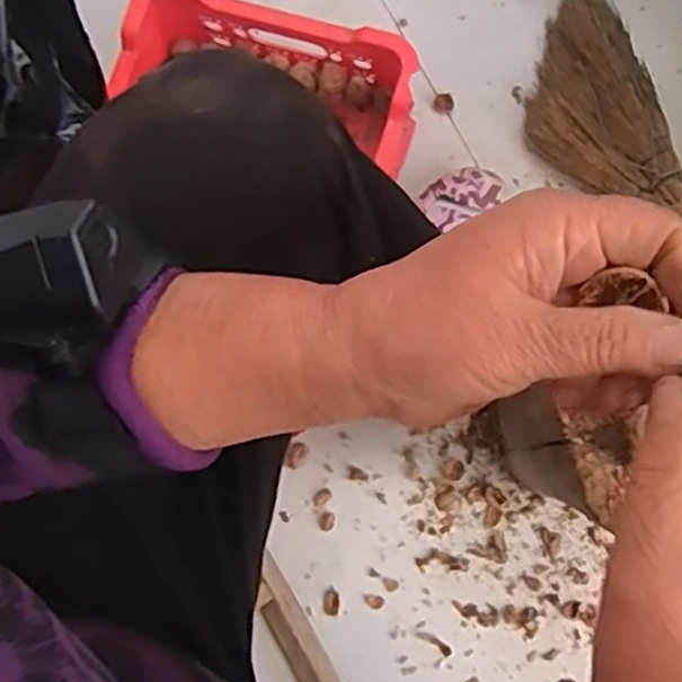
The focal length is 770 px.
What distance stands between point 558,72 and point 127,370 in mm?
652

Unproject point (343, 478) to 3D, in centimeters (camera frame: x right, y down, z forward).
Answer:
(0.7, 13.0, 76.0)

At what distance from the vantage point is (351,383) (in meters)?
0.25

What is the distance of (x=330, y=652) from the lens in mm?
733

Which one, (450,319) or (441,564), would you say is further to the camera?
(441,564)

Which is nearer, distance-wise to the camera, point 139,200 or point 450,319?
point 450,319

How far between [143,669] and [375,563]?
0.44 m

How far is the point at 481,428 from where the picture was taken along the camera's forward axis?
0.74 meters

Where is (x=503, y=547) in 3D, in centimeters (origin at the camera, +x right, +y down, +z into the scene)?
(15.6, 19.3, 73.3)

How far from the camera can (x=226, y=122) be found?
0.30 metres

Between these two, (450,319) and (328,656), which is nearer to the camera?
(450,319)

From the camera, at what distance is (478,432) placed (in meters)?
0.74

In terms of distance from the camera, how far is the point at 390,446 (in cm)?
75.4

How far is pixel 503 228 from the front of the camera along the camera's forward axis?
233mm

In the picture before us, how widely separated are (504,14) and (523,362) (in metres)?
0.68

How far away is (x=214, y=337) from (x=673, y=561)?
15.1 cm

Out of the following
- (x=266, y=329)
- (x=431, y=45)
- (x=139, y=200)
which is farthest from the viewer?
(x=431, y=45)

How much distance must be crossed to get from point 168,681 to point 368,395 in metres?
0.16

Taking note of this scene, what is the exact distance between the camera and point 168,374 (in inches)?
10.16

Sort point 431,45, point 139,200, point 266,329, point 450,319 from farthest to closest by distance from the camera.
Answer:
point 431,45 > point 139,200 > point 266,329 > point 450,319

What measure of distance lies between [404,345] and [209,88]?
14.7cm

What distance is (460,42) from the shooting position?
2.602 feet

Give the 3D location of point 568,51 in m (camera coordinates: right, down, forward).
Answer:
(0.238, -0.302, 0.760)
